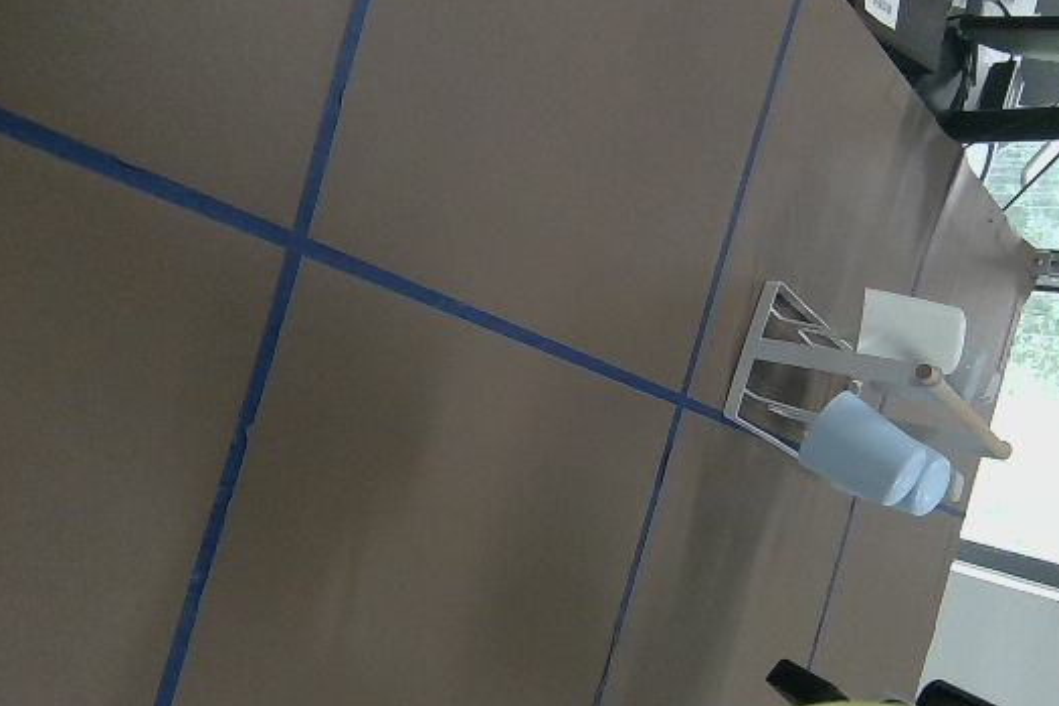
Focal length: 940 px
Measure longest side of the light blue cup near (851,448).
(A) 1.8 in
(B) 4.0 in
B
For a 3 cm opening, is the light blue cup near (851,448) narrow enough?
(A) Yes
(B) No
B
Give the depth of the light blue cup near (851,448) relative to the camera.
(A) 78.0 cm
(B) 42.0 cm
A
